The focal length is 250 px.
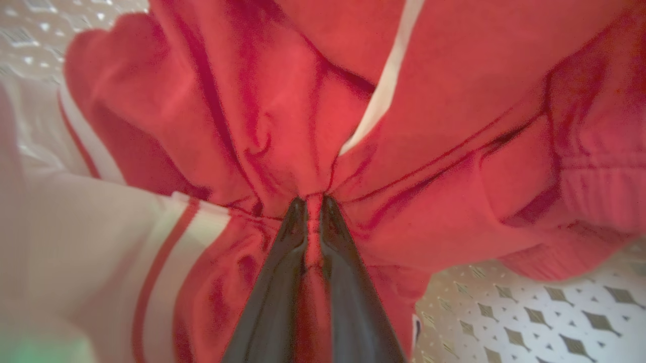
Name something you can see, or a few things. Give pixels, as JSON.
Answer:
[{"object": "clothing", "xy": [454, 126]}]

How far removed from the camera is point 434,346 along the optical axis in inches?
8.21

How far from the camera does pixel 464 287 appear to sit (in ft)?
0.658

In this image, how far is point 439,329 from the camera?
208mm

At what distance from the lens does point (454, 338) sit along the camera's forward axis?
20.7 cm
